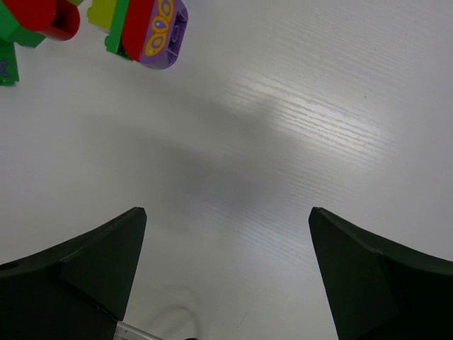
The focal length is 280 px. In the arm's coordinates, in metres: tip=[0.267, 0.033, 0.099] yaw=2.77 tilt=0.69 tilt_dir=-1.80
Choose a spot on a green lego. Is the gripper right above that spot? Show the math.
Green lego: at (13, 32)
Going straight down, the gripper lands at: (241, 175)
Offset right in the image ~ -0.187 m
Offset up in the image ~ 0.124 m
Image right, in the arm's axes = (cos(yaw), sin(yaw)) = (cos(2.77), sin(2.77)) = (-0.932, 0.363)
Image up, in the arm's axes = (-sin(yaw), cos(yaw)) = (-0.363, -0.932)
Move = offset right * image right + offset up * image up = -0.187 * (-0.932, 0.363) + 0.124 * (-0.363, -0.932) = (0.129, -0.183) m
New position = tip + move = (0.267, 0.033) + (0.129, -0.183) = (0.396, -0.150) m
Length of the move = sqrt(0.129**2 + (-0.183)**2) = 0.224 m
Lined up (within 0.02 m)? 0.224 >= 0.02, so no
